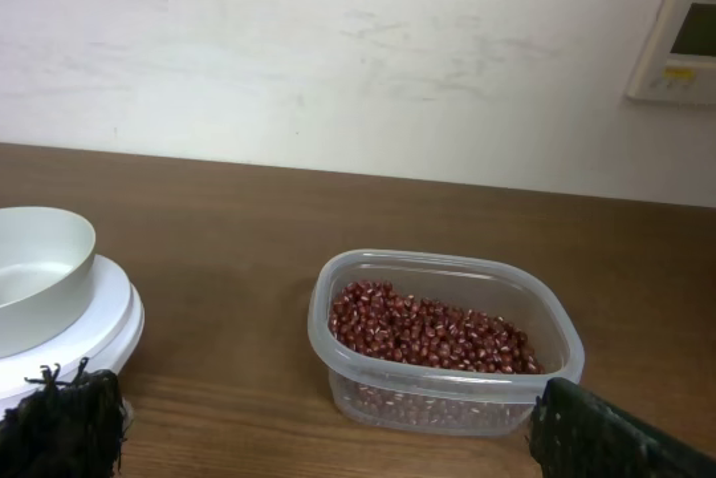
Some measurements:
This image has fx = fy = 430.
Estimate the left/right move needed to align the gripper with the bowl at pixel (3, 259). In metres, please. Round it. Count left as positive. +0.24
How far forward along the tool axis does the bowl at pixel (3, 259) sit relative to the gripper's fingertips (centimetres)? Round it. 20
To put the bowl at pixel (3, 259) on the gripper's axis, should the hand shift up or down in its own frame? down
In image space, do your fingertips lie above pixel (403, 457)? yes
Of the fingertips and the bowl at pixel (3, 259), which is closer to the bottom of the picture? the fingertips
